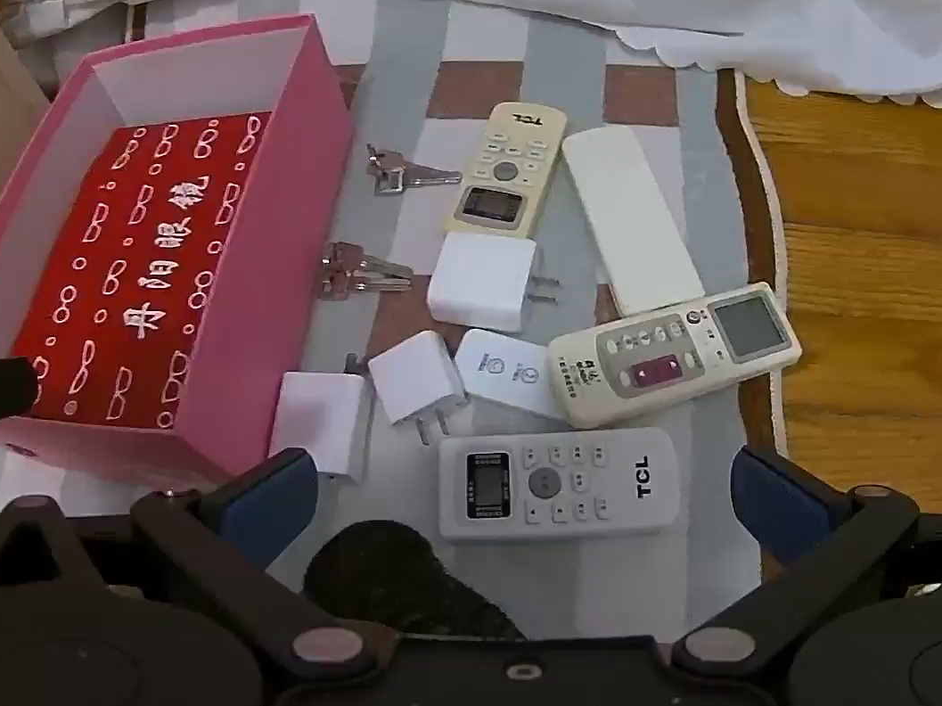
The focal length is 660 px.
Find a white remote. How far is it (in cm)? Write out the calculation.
Location: (601, 484)
Opposite edges: (439, 492), (678, 479)
Apparent size = sqrt((678 - 439)^2 + (492 - 479)^2) = 239 px
Real size: about 12.2 cm
Distance = focal length * real size / apparent size = 660 * 12.2 / 239 = 33.7 cm
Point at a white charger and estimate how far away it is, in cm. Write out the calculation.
Location: (482, 278)
Opposite edges: (486, 328), (500, 235)
Apparent size = sqrt((500 - 486)^2 + (328 - 235)^2) = 94 px
Real size: about 5.5 cm
Distance = focal length * real size / apparent size = 660 * 5.5 / 94 = 38.6 cm
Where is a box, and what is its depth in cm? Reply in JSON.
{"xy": [269, 65], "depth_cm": 41.3}
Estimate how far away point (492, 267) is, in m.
0.373
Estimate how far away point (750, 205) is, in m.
0.424
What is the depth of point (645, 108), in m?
0.472
